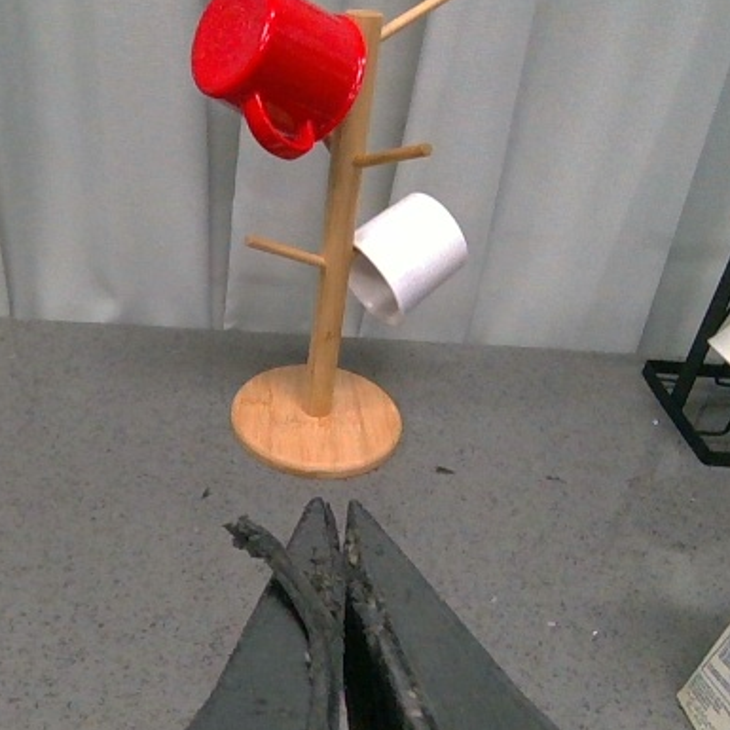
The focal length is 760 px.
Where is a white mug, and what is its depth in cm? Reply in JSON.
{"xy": [414, 243], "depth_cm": 49.6}
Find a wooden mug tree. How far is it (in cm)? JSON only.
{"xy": [313, 421], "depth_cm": 56.2}
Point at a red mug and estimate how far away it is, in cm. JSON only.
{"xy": [275, 54], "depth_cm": 36.9}
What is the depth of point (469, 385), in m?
0.641
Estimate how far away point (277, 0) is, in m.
0.368
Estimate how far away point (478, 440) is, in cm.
57.8
